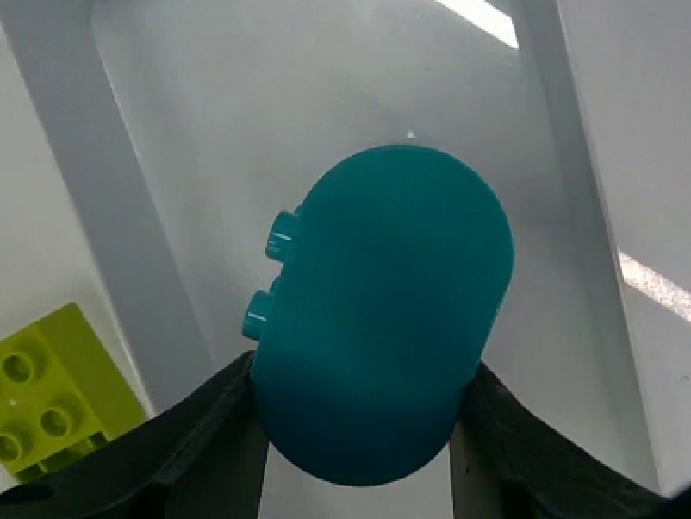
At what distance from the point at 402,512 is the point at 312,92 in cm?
11.2

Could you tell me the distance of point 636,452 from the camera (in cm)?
16.7

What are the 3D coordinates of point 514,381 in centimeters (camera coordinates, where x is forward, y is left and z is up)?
(16.7, -4.3, -3.1)

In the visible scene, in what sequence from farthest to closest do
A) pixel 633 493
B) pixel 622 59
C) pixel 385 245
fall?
1. pixel 622 59
2. pixel 385 245
3. pixel 633 493

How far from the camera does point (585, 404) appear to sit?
16.6cm

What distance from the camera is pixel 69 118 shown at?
0.475 ft

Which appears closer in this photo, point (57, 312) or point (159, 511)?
point (159, 511)

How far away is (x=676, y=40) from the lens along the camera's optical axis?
145 millimetres

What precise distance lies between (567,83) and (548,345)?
62mm

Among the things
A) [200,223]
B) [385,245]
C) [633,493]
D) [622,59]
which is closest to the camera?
[633,493]

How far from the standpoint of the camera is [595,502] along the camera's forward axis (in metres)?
0.07

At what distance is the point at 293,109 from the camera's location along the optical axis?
0.526 feet

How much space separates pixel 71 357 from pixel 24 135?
0.06 metres

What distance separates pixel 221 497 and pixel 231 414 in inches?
0.54

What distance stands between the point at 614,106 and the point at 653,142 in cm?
1.2

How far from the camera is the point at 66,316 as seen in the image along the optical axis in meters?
0.17

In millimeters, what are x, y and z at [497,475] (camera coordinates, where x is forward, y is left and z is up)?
(83, -19, -27)

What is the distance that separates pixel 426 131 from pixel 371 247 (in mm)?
45

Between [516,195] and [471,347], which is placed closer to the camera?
[471,347]

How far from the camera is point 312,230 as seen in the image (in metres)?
0.12

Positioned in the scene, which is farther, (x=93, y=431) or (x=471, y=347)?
(x=93, y=431)

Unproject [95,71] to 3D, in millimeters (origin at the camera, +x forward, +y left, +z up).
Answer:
(160, 58, 43)

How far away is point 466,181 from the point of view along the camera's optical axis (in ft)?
0.41
